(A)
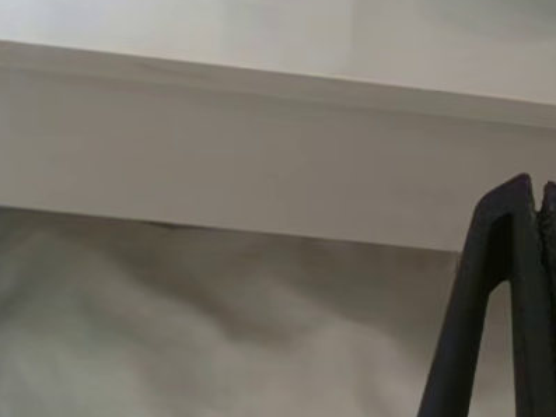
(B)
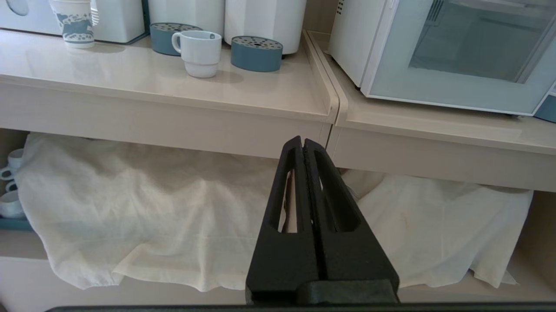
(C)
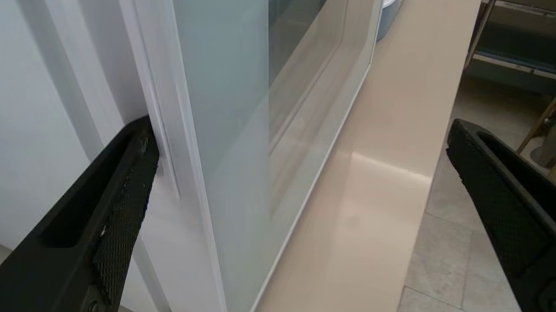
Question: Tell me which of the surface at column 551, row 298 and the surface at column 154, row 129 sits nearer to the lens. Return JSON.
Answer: {"answer": "surface at column 551, row 298"}

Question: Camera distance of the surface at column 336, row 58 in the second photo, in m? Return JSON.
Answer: {"answer_m": 0.750}

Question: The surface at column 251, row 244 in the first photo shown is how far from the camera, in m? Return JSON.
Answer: {"answer_m": 0.831}

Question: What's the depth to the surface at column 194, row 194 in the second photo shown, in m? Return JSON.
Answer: {"answer_m": 0.721}

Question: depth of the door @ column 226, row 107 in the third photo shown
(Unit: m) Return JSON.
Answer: {"answer_m": 0.135}

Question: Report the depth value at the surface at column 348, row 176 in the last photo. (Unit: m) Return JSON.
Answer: {"answer_m": 0.398}

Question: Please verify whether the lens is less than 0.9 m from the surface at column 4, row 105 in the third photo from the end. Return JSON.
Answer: {"answer": true}

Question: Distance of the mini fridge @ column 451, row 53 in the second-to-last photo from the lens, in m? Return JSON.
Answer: {"answer_m": 0.522}

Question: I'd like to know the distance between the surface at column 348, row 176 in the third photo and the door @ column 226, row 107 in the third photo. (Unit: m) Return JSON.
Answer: {"answer_m": 0.280}

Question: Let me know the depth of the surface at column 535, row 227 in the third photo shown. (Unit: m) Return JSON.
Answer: {"answer_m": 0.086}

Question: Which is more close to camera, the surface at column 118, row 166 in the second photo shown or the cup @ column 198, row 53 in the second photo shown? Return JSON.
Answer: {"answer": "cup @ column 198, row 53 in the second photo shown"}

